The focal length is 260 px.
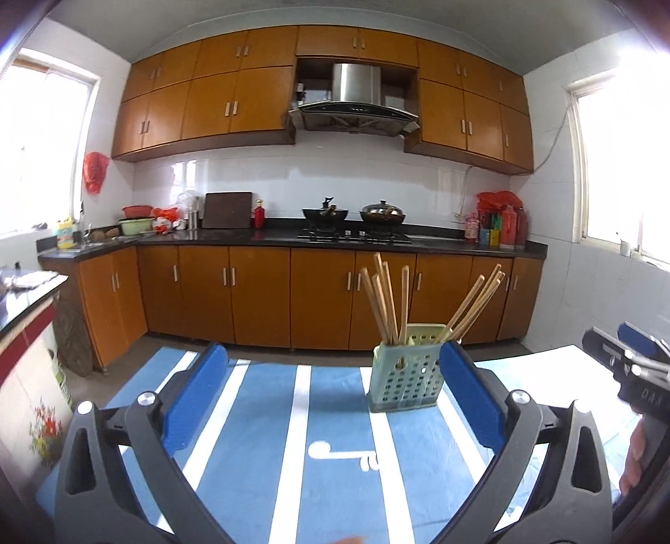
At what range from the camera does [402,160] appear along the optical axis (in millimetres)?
1947

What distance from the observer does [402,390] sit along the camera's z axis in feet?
1.28

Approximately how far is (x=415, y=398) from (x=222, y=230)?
1818mm

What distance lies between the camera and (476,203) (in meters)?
2.04

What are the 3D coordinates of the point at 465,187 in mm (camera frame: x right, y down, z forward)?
(1178, -768, 2007)

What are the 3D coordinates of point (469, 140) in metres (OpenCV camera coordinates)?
(1.021, -1.002, 1.557)

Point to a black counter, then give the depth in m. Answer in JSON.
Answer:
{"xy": [277, 237], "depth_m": 1.592}

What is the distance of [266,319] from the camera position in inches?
63.12

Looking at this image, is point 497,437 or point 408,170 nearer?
point 497,437

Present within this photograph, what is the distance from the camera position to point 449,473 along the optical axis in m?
0.26

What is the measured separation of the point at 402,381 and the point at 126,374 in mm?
1635

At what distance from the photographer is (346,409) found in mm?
407

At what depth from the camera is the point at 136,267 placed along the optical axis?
1.46m

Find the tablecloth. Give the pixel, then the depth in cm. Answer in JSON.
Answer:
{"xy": [268, 419], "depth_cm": 36.5}

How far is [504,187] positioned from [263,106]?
2234mm

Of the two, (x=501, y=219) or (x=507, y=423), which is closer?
(x=507, y=423)

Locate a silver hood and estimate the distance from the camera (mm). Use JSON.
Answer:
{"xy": [356, 101], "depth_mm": 1528}

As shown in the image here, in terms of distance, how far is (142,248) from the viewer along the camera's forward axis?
1.45 metres

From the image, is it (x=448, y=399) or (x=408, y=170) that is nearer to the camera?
(x=448, y=399)

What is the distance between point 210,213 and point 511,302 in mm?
2510

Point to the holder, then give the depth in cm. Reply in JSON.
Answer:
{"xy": [405, 368], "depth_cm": 37.3}
